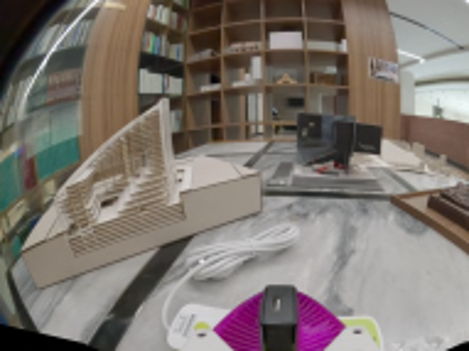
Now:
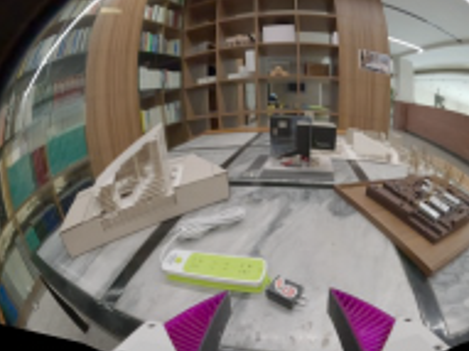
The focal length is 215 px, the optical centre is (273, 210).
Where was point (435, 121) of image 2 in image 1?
[438, 132]
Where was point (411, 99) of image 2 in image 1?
[412, 111]
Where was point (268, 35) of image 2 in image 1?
[275, 42]
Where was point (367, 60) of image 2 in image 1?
[376, 68]
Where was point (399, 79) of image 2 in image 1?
[400, 91]
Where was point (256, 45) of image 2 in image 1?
[263, 51]
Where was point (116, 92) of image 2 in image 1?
[114, 92]
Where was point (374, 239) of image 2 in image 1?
[462, 260]
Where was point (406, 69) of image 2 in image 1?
[407, 81]
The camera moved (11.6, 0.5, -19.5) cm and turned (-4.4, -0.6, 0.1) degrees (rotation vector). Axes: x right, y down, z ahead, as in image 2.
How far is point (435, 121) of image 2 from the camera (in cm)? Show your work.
Match in image 1: (438, 132)
Lens distortion: too large to triangulate
Depth ≈ 457.6 cm
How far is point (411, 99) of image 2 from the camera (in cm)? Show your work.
Match in image 1: (412, 111)
Lens distortion: too large to triangulate
Depth ≈ 546.8 cm
